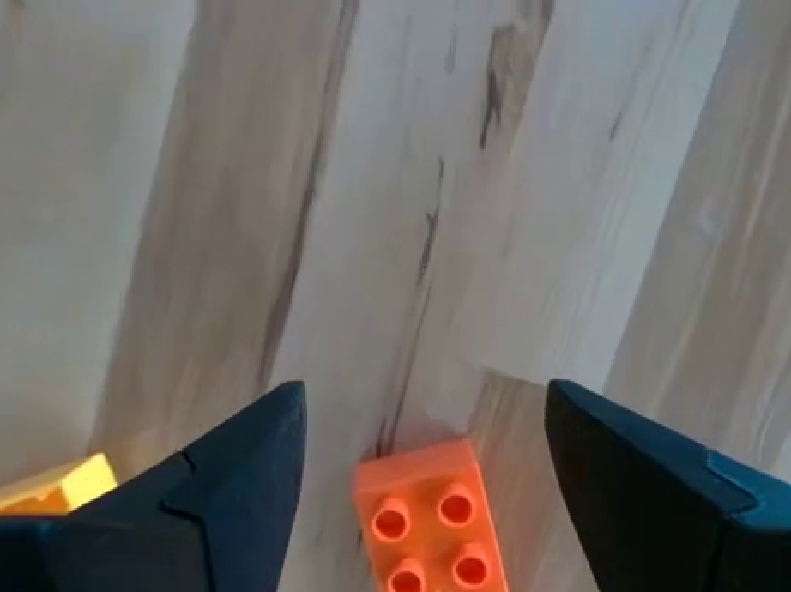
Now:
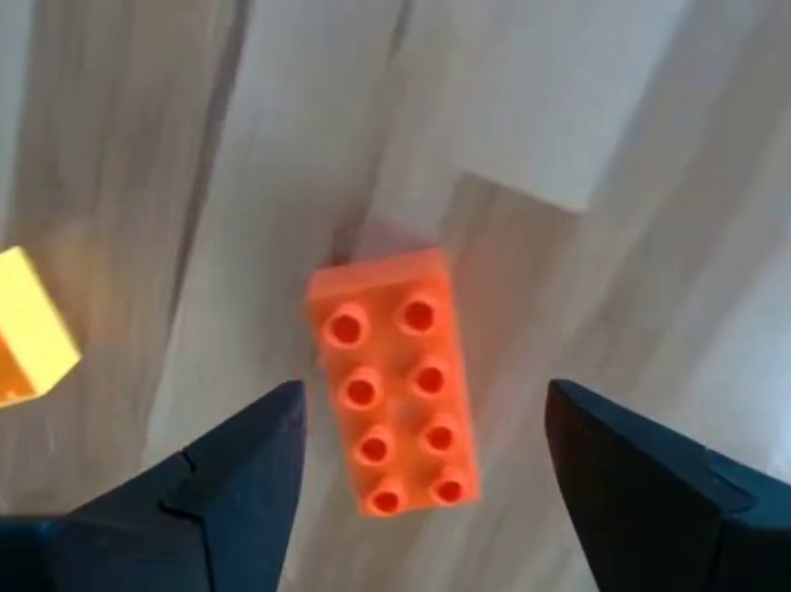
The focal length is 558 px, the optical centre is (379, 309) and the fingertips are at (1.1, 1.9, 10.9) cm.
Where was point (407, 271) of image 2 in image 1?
[443, 462]
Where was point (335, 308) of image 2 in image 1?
[380, 501]
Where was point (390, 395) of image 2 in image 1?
[435, 588]
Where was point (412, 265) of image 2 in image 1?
[447, 455]
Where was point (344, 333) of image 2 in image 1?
[389, 528]
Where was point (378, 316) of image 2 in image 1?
[419, 510]
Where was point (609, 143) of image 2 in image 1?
[613, 338]
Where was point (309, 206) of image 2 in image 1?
[355, 405]
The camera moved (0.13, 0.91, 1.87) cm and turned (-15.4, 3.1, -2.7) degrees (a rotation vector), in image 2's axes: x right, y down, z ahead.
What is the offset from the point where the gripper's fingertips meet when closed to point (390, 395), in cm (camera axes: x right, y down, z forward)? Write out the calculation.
In image 1: (435, 588)
Lens distortion: small, but there's too little parallax to triangulate reliably
Depth ≈ 12.1 cm
Right of the camera = (x - centre x) · depth / focal length = (390 - 379) · 12.1 / 558 = 0.2 cm
Down from the camera = (y - centre y) · depth / focal length = (395 - 309) · 12.1 / 558 = 1.9 cm
From the fingertips = (right, down, depth) - fingertips = (0.2, 1.9, 12.1) - (1.1, 1.9, 10.9) = (-0.9, 0.0, 1.2) cm
Between the fingers? maybe
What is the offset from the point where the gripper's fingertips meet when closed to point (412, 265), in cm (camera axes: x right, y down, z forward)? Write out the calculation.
In image 1: (447, 455)
Lens distortion: small
Without the rotation = (447, 455) rotated by (15.4, -3.1, 2.7) degrees = (411, 304)
Parallax in y = 304 - 265 = 39 px
Pixels from centre = 304 - 309 = -5 px
Depth = (focal length · move down - pixels from centre · move ahead) / parallax = (558 · 0.91 - (-5) · 1.87) / 39 = (507.78 - (-9.35)) / 39 = 517.13 / 39 = 13.3 cm
Right of the camera = (x - centre x) · depth / focal length = (412 - 379) · 13.3 / 558 = 0.8 cm
Down from the camera = (y - centre y) · depth / focal length = (265 - 309) · 13.3 / 558 = -1.0 cm
From the fingertips = (right, down, depth) - fingertips = (0.8, -1.0, 13.3) - (1.1, 1.9, 10.9) = (-0.3, -2.9, 2.4) cm
Between the fingers? no
